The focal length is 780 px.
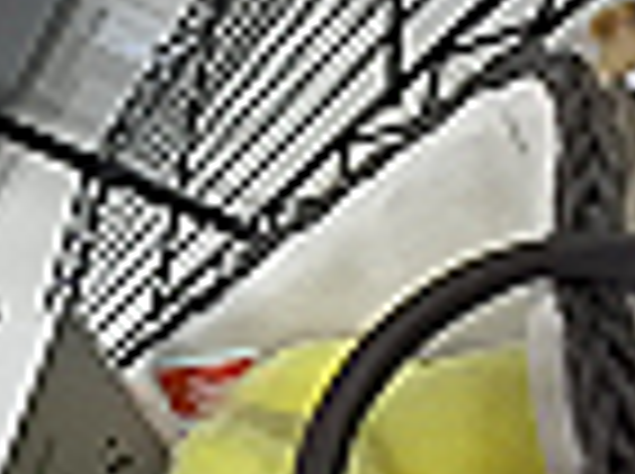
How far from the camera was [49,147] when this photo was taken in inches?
31.20

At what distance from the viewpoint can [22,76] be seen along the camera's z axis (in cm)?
78.5

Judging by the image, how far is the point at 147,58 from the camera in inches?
31.26

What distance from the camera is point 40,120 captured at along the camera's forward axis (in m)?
0.88

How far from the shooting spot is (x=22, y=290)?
4.041 ft

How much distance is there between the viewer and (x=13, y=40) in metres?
0.74

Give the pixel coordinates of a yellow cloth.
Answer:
(433, 469)

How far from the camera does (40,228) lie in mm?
1076
